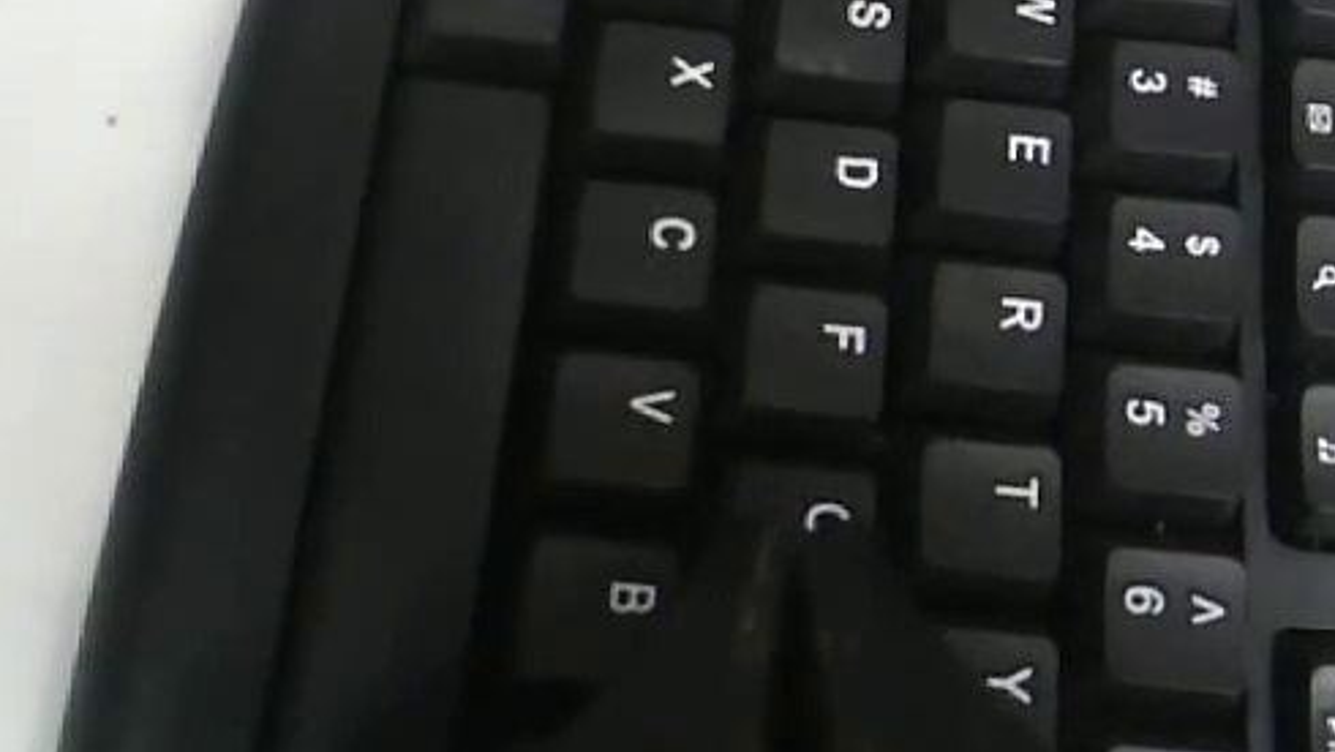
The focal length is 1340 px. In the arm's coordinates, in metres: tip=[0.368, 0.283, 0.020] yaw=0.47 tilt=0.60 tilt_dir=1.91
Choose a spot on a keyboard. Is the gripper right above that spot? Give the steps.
Keyboard: pixel (927, 129)
Spot straight below the gripper: (776, 685)
Error right in the image ≈ 0.016 m
Error up in the image ≈ 0.059 m
Image right, in the arm's axes = (cos(yaw), sin(yaw)) = (cos(0.47), sin(0.47)) = (0.892, 0.453)
Image up, in the arm's axes = (-sin(yaw), cos(yaw)) = (-0.453, 0.892)
Move = error right × image right + error up × image up = 0.016 × (0.892, 0.453) + 0.059 × (-0.453, 0.892) = (-0.012, 0.060) m
New position = tip + move = (0.368, 0.283) + (-0.012, 0.060) = (0.356, 0.343) m
Length of the move = √((-0.012)² + 0.060²) = 0.061 m
Lined up (within 0.02 m)? 0.061 ≥ 0.02, so no
